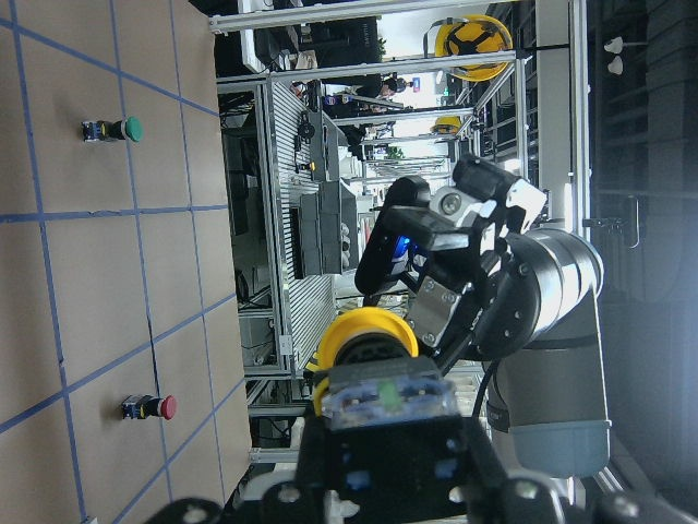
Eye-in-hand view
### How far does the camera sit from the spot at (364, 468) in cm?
13 cm

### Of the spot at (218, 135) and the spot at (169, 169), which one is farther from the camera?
The spot at (218, 135)

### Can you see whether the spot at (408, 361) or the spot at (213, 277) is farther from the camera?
The spot at (213, 277)

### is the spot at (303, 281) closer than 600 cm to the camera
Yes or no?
Yes

